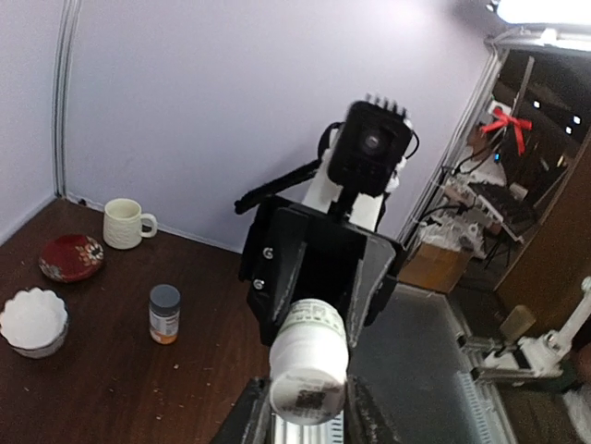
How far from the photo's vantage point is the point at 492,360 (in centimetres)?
72.8

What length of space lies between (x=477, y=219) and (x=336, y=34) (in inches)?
24.30

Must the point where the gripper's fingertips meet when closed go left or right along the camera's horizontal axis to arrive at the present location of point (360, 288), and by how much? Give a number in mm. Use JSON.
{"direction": "right", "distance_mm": 26}

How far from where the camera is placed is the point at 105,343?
0.451 meters

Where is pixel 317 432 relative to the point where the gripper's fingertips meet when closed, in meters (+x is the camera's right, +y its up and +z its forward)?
(0.021, -0.289, 0.360)

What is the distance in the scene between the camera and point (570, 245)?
1995 mm

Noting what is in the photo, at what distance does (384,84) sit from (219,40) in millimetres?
387

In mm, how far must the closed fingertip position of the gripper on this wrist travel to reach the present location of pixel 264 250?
97

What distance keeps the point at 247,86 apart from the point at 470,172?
0.562 m

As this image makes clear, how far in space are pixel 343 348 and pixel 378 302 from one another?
0.110 m

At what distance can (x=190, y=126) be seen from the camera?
69.2 cm

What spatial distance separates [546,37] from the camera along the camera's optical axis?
1.184ft

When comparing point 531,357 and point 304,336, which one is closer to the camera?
point 304,336

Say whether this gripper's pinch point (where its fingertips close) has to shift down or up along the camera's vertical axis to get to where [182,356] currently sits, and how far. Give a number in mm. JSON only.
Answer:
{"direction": "down", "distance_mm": 172}

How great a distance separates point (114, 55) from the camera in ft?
1.920

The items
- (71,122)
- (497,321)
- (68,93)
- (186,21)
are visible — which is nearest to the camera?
(186,21)

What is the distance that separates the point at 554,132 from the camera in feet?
10.119

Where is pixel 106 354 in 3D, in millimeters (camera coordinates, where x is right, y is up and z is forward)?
(-341, -214, 436)

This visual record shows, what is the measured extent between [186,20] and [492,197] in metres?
0.805

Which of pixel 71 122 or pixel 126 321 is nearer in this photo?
pixel 126 321

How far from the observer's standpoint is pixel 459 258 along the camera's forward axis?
0.870 m

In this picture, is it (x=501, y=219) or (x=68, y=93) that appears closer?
(x=501, y=219)

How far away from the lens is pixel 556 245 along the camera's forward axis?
7.061 feet

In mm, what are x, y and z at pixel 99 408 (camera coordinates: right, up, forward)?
(-317, -274, 356)

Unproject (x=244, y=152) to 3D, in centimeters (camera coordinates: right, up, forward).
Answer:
(-14.4, 19.0, 72.8)

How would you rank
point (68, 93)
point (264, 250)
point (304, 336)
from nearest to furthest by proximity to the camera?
point (304, 336), point (264, 250), point (68, 93)

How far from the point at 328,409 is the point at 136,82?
800 mm
